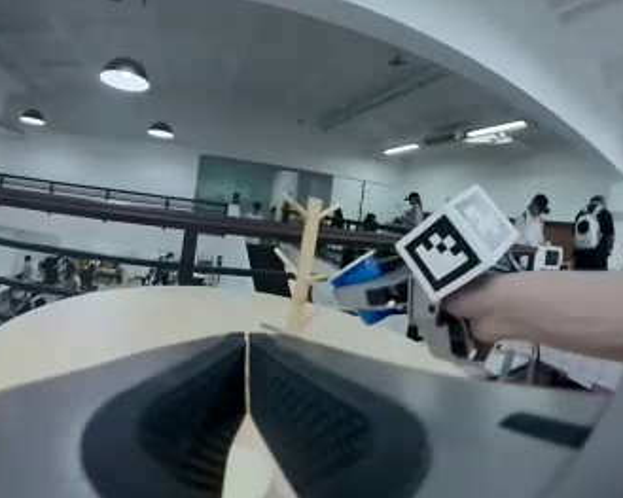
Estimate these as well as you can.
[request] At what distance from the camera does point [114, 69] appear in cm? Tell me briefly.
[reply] Close to 183.8 centimetres.
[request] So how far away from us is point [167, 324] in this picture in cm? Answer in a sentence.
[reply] The camera is 63.0 centimetres from point [167, 324].
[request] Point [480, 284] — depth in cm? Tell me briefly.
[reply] Around 25.9 centimetres.
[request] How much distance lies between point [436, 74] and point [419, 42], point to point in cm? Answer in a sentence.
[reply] The distance is about 307.0 centimetres.
